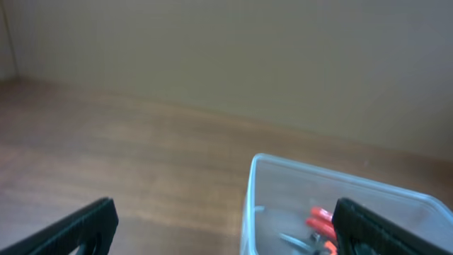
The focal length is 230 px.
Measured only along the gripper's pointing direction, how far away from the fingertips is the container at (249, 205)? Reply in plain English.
The forward distance from the fingertips along the tool axis to the container at (249, 205) is 13.5 cm.
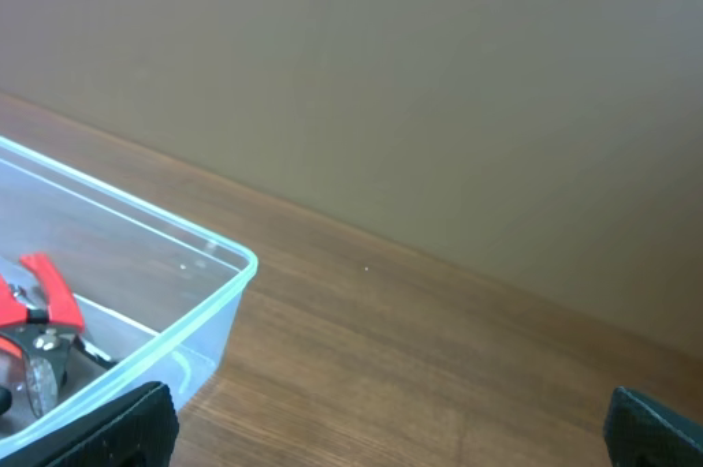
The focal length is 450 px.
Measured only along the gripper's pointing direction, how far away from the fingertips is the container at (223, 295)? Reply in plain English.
The forward distance from the fingertips along the tool axis to the container at (223, 295) is 14.3 cm.
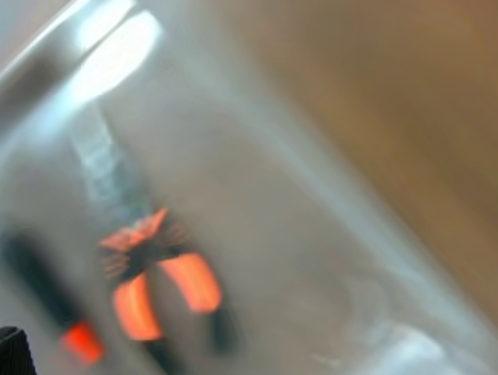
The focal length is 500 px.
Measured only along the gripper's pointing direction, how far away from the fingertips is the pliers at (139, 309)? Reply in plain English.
The forward distance from the fingertips along the tool axis to the pliers at (139, 309) is 18.3 cm.
